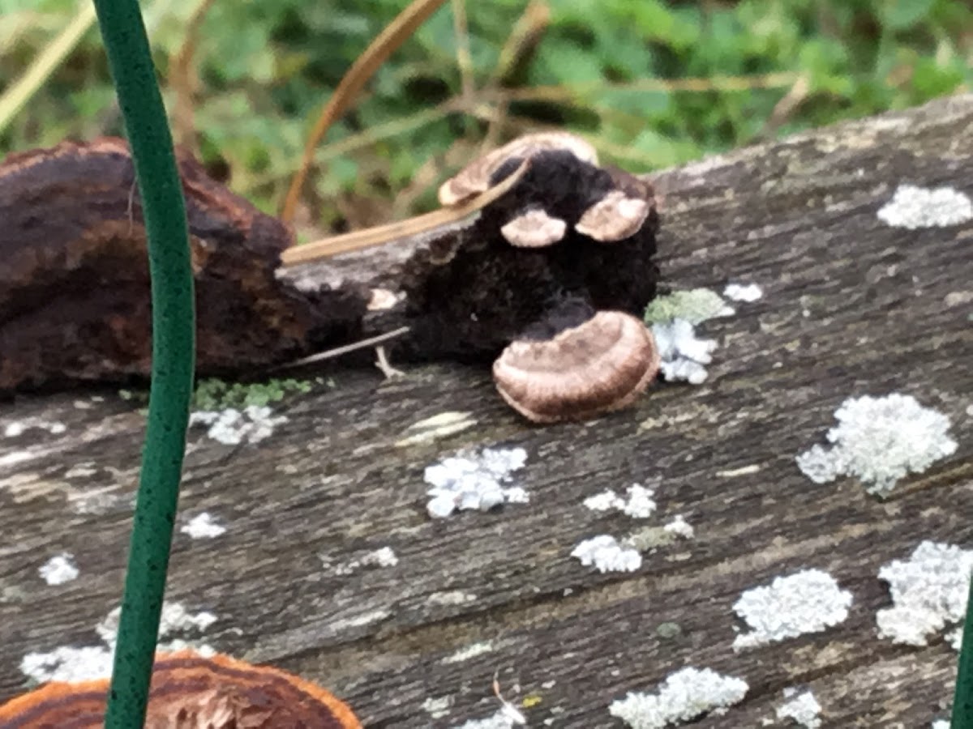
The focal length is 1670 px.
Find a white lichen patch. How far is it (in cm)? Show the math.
Pixel: (104, 653)
Edge pixels: (24, 672), (215, 618)
Apparent span = √((215 - 24)² + (672 - 618)²) = 198 px
True span ≈ 1.9 cm
Depth = focal length × true span / apparent span = 1670 × 1.9 / 198 = 16.0 cm
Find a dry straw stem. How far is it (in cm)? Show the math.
Pixel: (399, 227)
Edge pixels: (282, 263), (529, 164)
Apparent span = √((529 - 282)² + (263 - 164)²) = 266 px
True span ≈ 3.0 cm
Depth = focal length × true span / apparent span = 1670 × 3.0 / 266 = 18.8 cm
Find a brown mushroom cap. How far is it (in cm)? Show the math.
Pixel: (579, 369)
Edge pixels: (499, 390), (655, 348)
Apparent span = √((655 - 499)² + (390 - 348)²) = 162 px
True span ≈ 1.7 cm
Depth = focal length × true span / apparent span = 1670 × 1.7 / 162 = 17.5 cm
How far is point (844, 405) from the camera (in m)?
0.18
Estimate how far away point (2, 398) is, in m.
0.18
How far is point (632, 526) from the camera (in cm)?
16.7
